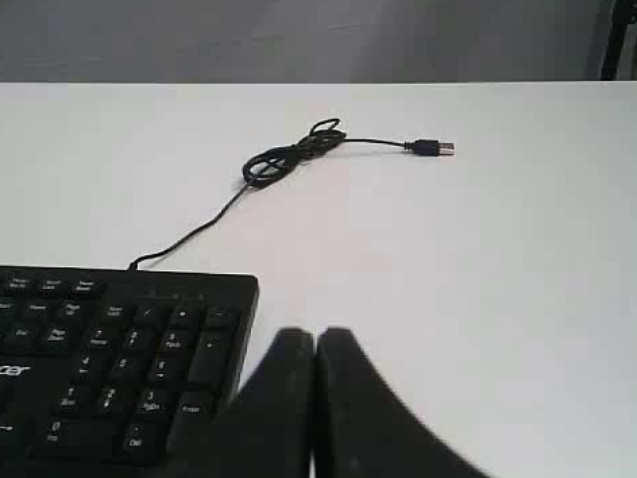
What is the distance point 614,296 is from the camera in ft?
1.26

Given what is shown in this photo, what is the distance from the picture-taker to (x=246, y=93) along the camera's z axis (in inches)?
24.98

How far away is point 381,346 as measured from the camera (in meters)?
0.35

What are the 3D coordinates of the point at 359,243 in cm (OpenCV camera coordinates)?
(2.6, 0.3, 42.7)

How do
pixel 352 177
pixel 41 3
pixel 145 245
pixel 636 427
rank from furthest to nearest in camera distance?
pixel 41 3, pixel 352 177, pixel 145 245, pixel 636 427

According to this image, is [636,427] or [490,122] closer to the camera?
[636,427]

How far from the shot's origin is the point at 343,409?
8.6 cm

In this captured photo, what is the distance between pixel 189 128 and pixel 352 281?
25.2cm

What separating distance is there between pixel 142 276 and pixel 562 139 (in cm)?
35.5

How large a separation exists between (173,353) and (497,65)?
0.86 meters

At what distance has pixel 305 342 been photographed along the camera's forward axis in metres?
0.11

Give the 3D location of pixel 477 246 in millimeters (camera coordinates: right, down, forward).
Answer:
(100, 5, 424)

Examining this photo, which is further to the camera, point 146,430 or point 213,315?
point 213,315

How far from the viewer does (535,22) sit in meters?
1.00

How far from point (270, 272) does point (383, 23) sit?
0.70 metres

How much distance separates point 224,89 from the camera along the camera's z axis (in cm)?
64.6

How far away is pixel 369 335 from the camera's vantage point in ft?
1.18

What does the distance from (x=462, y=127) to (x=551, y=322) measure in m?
0.24

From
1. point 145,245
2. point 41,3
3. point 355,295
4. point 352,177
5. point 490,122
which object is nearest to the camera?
point 355,295

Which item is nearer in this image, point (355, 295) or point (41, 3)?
point (355, 295)

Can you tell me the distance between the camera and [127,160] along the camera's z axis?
53.0 cm

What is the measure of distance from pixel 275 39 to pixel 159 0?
179 mm

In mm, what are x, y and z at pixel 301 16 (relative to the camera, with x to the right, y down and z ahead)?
(-25, -332, 990)
